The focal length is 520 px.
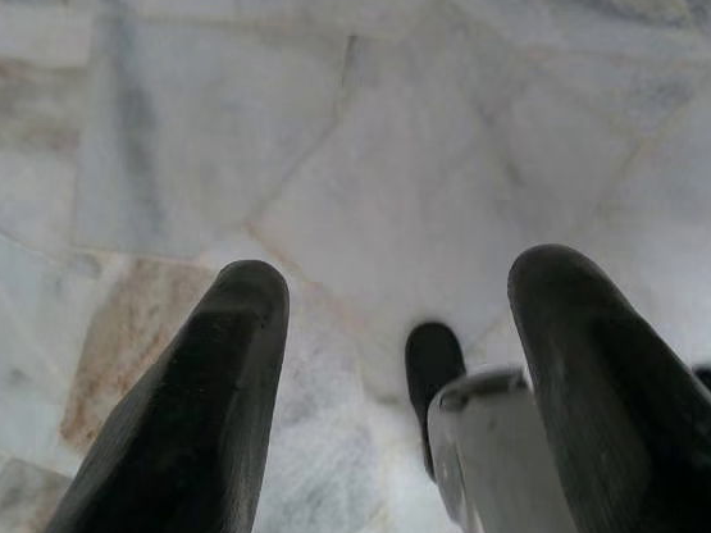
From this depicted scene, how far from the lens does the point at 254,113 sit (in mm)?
663

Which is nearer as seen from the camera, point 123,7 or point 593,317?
point 593,317

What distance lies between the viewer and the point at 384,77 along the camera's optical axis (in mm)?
646

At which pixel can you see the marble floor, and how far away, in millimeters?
[375,122], 648 millimeters

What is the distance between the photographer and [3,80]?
0.70 m

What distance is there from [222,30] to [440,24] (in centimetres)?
27.8

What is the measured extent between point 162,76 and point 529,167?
483 mm

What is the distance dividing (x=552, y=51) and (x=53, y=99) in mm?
648

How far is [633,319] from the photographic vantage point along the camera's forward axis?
0.07 meters

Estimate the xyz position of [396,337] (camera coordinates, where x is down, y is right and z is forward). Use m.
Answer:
(0.088, 0.051, 0.645)

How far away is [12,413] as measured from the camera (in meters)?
0.70

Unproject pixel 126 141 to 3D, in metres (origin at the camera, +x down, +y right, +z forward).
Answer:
(-0.163, -0.299, 0.681)

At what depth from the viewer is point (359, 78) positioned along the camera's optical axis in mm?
650

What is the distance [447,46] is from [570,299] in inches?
24.66

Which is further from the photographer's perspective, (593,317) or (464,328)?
(464,328)

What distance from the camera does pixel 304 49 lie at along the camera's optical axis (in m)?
0.66

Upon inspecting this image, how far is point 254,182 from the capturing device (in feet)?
2.18
